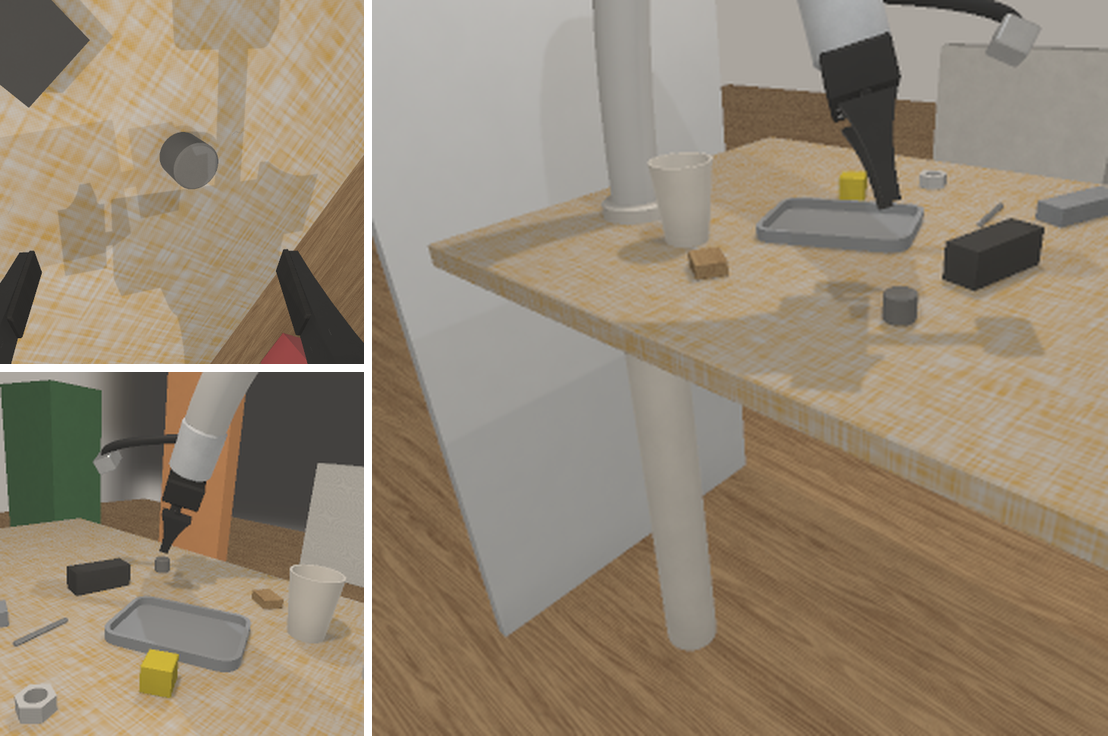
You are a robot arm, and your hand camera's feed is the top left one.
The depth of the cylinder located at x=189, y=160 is 8.1 inches.
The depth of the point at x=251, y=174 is 10.4 inches.
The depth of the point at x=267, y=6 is 8.5 inches.
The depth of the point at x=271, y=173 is 10.7 inches.
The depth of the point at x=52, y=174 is 8.0 inches.
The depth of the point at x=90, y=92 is 7.6 inches.
